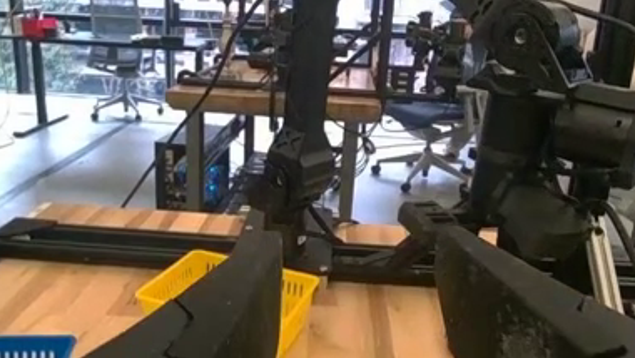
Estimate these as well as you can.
Question: If the image centre were the origin and the x-axis pointed right, would the blue tray located at (x=35, y=350)'s x value be negative or positive?
(a) negative
(b) positive
Answer: a

Question: If the image were mistakenly rotated 180 degrees, which side of centre would the blue tray located at (x=35, y=350) land on, left or right?
(a) left
(b) right
Answer: b

